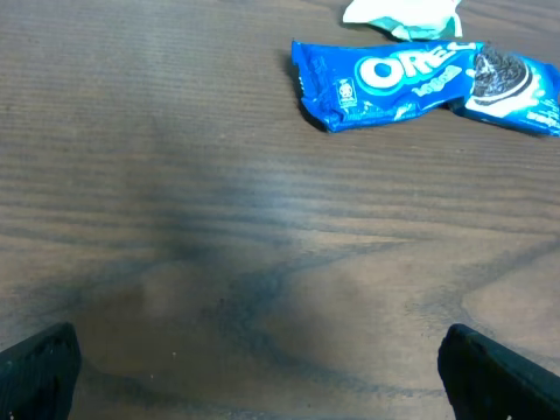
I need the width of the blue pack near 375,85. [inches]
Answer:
Around 1.9 inches.
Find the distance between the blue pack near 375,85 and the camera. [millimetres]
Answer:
Around 217 millimetres.
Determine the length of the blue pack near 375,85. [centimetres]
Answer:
Around 10.5 centimetres.
